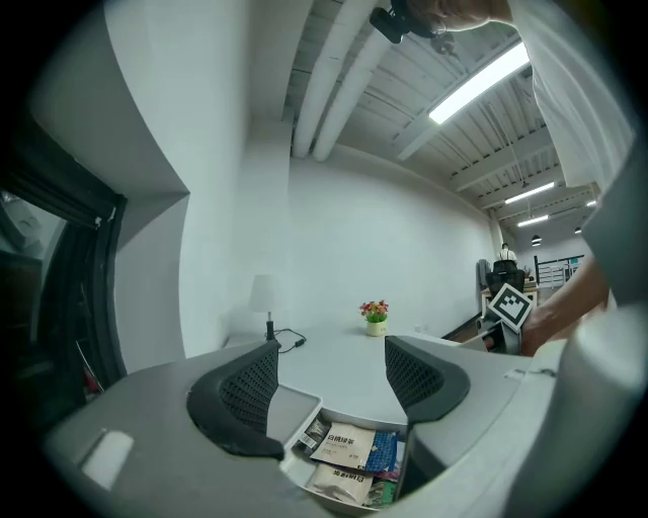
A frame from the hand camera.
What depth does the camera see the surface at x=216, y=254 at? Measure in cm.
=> 65.0 cm
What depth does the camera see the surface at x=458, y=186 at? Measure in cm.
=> 224.9 cm
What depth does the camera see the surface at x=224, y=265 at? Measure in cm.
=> 79.1 cm
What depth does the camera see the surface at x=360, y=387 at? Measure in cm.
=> 38.4 cm
